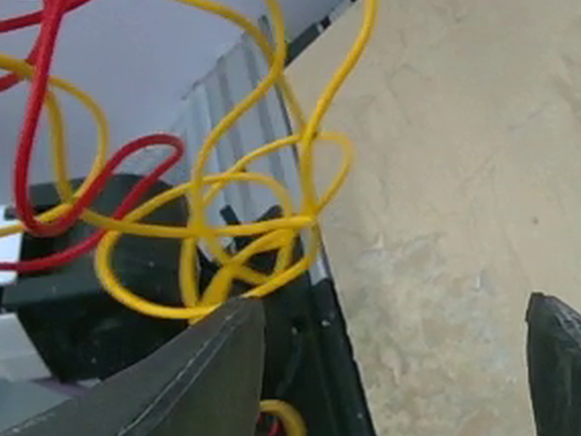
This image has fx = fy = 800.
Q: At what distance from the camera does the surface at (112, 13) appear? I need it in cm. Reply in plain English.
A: Approximately 60.4 cm.
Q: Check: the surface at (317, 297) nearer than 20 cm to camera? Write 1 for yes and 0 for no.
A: 0
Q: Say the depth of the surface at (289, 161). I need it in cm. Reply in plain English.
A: About 51.9 cm.
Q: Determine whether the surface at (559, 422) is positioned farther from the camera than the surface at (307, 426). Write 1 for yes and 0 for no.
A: 0
